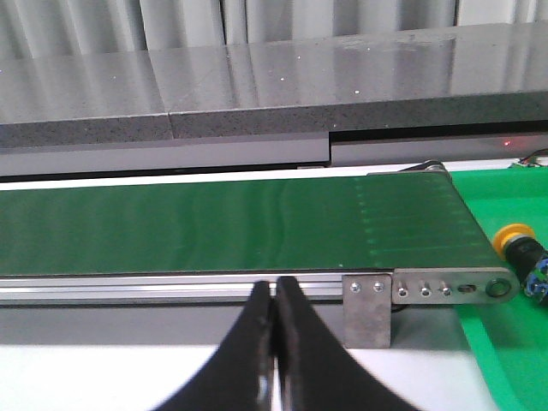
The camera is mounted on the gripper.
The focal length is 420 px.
The estimated width of the metal end bracket is 3.3 cm.
Along the camera's viewing axis, the metal end bracket is 29.8 cm out.
Measured from the camera, the green mat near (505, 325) is 31.4 cm away.
